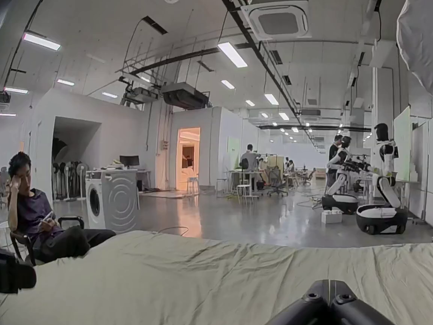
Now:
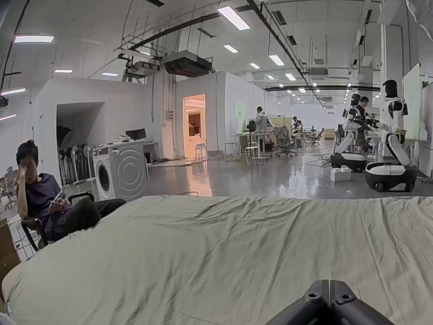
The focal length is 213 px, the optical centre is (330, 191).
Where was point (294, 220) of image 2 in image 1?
[286, 272]
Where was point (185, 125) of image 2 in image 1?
[179, 157]
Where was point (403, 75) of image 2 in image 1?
[393, 117]
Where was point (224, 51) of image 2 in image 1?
[221, 86]
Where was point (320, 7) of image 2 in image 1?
[316, 48]
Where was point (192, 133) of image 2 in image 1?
[185, 165]
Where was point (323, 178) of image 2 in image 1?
[313, 219]
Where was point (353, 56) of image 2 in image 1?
[345, 98]
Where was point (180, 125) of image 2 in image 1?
[174, 156]
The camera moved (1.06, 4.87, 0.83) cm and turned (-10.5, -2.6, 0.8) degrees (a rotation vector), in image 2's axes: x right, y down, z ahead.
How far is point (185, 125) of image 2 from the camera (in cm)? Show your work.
Match in image 1: (179, 157)
Lens distortion: too large to triangulate
Depth ≈ 597.9 cm
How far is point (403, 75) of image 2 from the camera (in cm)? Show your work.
Match in image 1: (393, 117)
Lens distortion: too large to triangulate
Depth ≈ 511.3 cm
